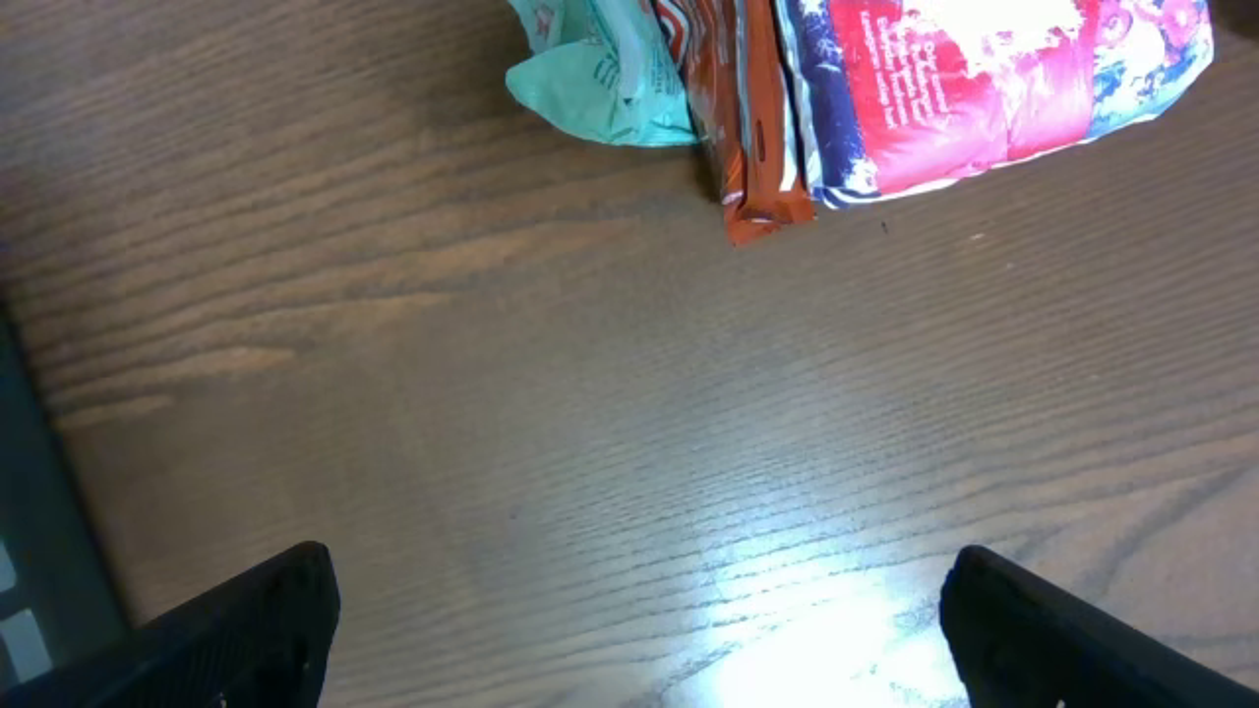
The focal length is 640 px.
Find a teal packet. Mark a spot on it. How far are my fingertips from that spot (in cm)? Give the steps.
Where the fingertips would meet: at (626, 581), depth ≈ 9.5 cm
Teal packet: at (597, 81), depth ≈ 22.4 cm
Ahead = object depth − fingertip depth = 22.4 − 9.5 = 12.9 cm
Right of the fingertips ≈ -1.2 cm
Down from the fingertips ≈ -13.0 cm
Distance = √(ahead² + right² + down²) = √(12.9² + (-1.2)² + (-13.0)²) = 18.4 cm
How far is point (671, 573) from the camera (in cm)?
27.6
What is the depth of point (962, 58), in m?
0.208
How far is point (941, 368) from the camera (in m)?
0.264
